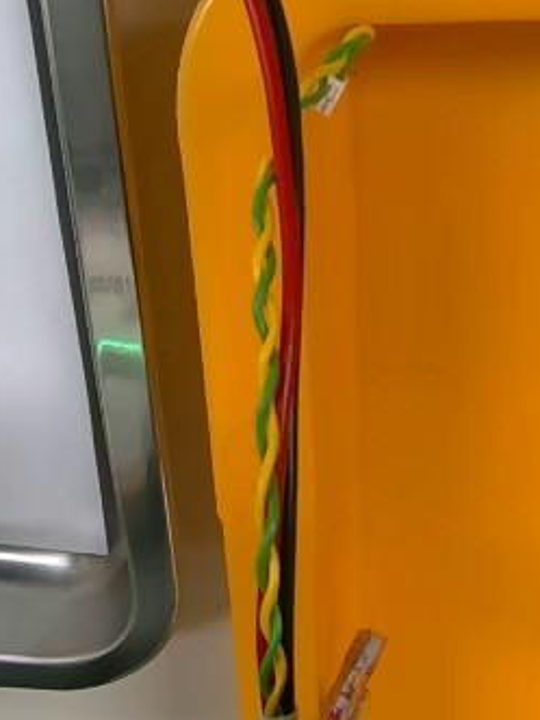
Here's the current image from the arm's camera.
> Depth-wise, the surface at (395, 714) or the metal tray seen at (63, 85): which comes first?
The metal tray seen at (63, 85)
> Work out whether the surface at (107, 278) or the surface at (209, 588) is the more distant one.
The surface at (209, 588)
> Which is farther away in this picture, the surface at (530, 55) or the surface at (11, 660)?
The surface at (11, 660)
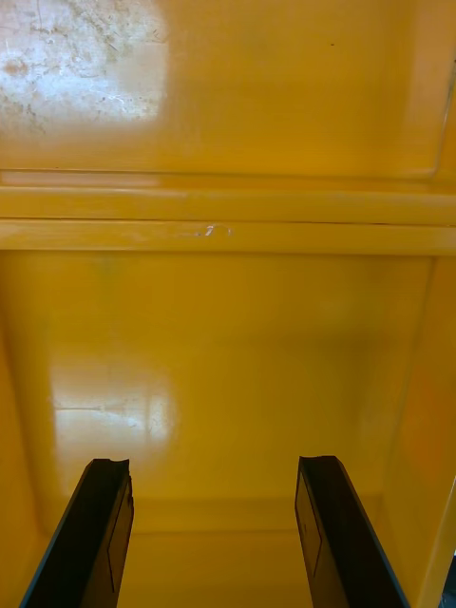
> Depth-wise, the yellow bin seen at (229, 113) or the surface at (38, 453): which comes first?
The yellow bin seen at (229, 113)
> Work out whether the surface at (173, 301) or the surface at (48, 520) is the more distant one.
The surface at (48, 520)
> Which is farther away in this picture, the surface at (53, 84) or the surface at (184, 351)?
The surface at (184, 351)
